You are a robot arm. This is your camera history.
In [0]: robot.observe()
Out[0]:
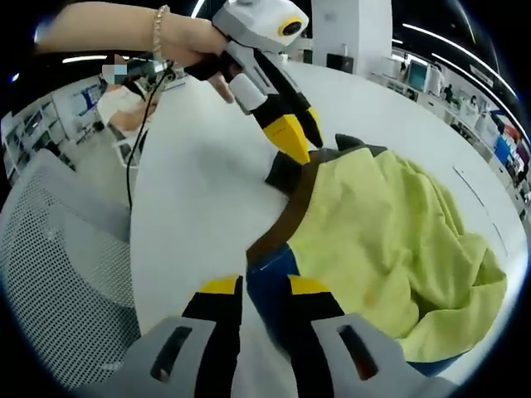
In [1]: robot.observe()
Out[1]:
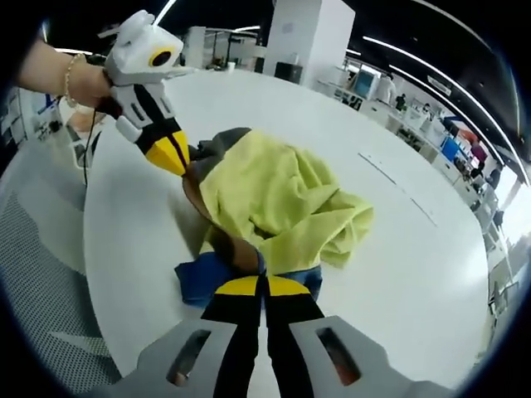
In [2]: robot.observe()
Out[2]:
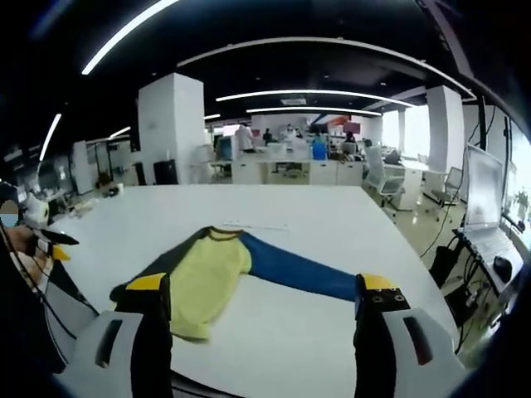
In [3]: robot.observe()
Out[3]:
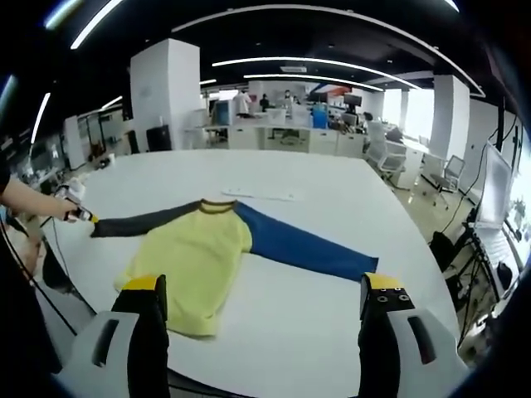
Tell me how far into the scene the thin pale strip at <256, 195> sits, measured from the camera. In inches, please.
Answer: Around 25 inches
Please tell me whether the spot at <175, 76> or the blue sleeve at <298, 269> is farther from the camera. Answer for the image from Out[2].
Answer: The spot at <175, 76>
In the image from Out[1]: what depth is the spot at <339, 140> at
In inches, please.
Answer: Around 17 inches
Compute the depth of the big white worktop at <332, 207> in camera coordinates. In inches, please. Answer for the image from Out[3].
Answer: Around 22 inches
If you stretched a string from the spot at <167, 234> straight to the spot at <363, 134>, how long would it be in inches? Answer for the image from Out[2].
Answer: Around 323 inches
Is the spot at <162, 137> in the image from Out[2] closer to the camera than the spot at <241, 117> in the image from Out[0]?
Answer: No
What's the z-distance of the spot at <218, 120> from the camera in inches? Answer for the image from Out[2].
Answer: Around 255 inches
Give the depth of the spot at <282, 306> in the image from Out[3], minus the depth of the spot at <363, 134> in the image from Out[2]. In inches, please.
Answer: -243 inches
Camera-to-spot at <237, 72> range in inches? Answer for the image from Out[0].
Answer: Around 5 inches
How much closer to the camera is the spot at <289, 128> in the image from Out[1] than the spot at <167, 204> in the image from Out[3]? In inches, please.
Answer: 7 inches
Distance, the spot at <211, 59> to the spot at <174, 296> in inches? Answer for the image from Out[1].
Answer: Around 327 inches
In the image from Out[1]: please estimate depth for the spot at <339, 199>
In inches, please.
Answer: Around 6 inches
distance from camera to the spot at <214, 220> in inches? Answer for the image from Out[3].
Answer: Around 20 inches
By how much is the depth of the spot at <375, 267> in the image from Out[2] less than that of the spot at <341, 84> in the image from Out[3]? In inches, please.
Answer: 217 inches
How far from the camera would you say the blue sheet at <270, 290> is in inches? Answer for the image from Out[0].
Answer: Around 4 inches
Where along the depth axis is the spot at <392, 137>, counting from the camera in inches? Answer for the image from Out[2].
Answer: Around 213 inches
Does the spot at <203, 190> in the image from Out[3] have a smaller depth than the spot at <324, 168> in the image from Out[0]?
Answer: No
